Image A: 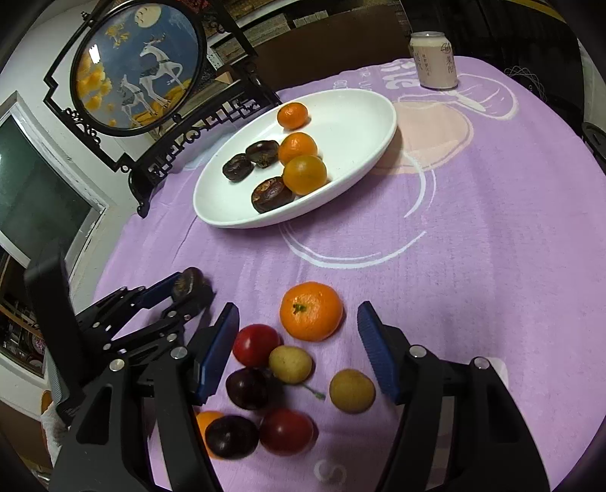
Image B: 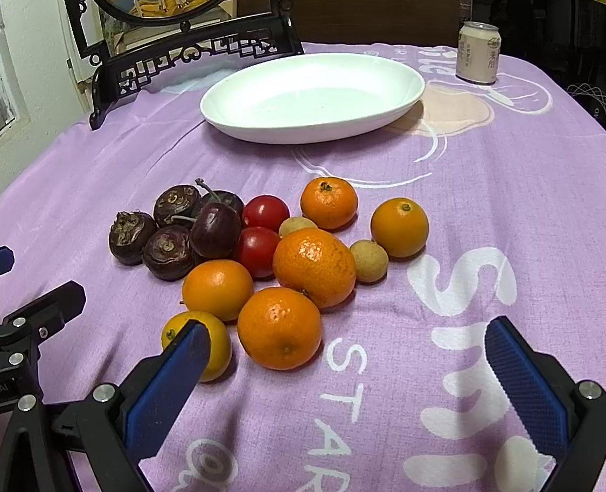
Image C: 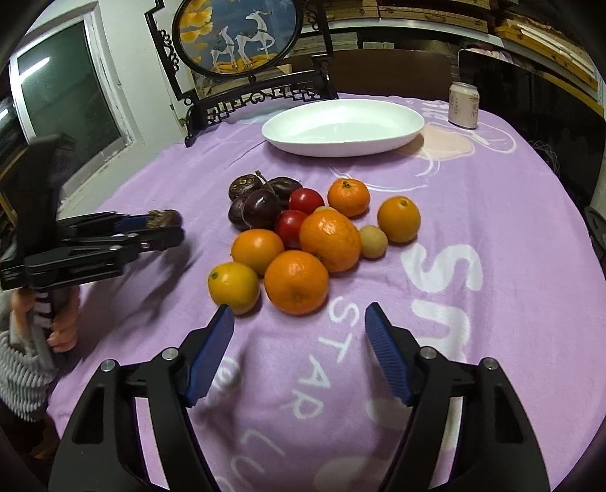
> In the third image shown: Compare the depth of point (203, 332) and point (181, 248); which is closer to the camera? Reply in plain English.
Of point (203, 332) and point (181, 248), the lower depth value goes to point (203, 332).
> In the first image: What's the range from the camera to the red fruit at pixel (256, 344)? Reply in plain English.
The z-distance from the camera to the red fruit at pixel (256, 344) is 0.135 meters.
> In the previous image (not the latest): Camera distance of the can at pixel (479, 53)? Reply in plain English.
The estimated depth of the can at pixel (479, 53) from the camera is 0.358 meters.
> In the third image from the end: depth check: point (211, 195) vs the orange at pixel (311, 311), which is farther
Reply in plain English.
Ranking point (211, 195) and the orange at pixel (311, 311) by depth, the farther comes out as point (211, 195).
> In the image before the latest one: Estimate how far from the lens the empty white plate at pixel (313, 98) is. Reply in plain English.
The empty white plate at pixel (313, 98) appears at a camera distance of 0.377 meters.
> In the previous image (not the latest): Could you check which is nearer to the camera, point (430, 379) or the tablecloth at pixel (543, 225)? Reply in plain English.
Of point (430, 379) and the tablecloth at pixel (543, 225), the shallower in depth is point (430, 379).
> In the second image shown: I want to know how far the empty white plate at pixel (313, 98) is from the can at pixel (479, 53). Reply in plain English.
Measured in 3D, the distance from the empty white plate at pixel (313, 98) to the can at pixel (479, 53) is 0.250 meters.
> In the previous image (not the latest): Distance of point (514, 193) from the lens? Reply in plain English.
The photo places point (514, 193) at a depth of 0.221 meters.
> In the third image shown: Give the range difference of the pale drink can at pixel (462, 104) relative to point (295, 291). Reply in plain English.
The additional distance from the camera to the pale drink can at pixel (462, 104), beyond point (295, 291), is 0.161 meters.
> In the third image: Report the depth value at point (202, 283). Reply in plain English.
The estimated depth of point (202, 283) from the camera is 0.186 meters.
